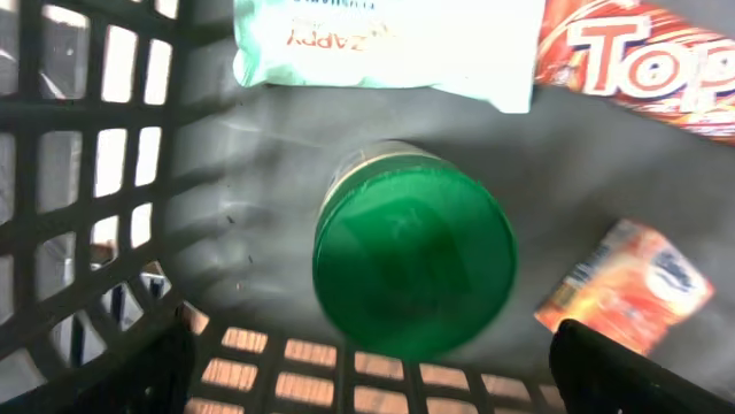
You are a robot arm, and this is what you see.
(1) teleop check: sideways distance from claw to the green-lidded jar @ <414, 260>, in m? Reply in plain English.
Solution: In the left-right direction, the green-lidded jar @ <414, 260> is displaced from the claw by 0.014 m right.
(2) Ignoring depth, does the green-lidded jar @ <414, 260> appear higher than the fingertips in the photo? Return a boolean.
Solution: True.
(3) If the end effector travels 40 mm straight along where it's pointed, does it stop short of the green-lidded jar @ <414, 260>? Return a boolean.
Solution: False
